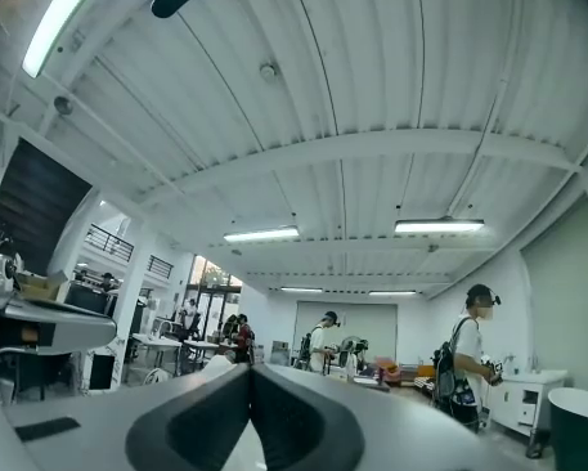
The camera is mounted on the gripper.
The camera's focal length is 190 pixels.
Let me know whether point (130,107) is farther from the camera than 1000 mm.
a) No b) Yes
b
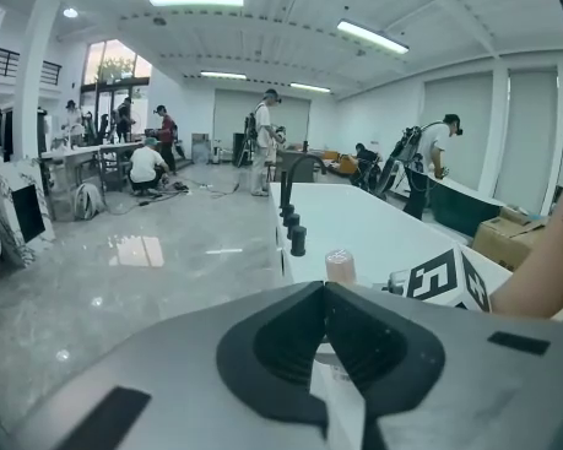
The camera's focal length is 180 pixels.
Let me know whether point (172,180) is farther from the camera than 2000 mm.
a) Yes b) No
a
